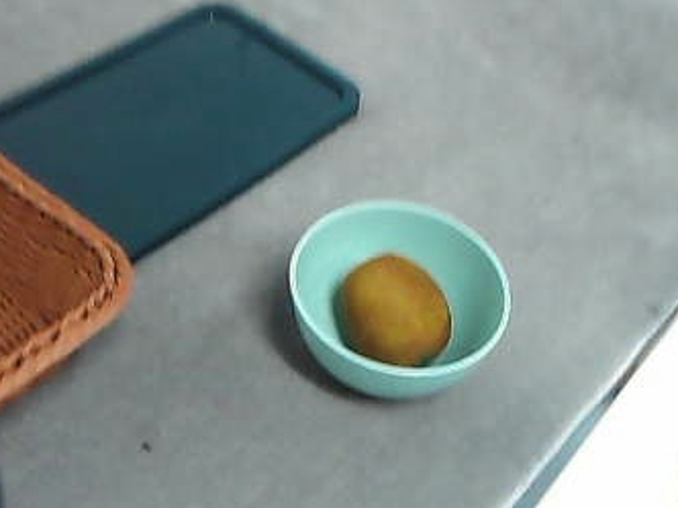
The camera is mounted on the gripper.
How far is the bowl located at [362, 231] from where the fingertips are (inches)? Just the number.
16.5
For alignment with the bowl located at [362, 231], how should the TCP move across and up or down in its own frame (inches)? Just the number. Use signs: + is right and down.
(0.3, 4.1)
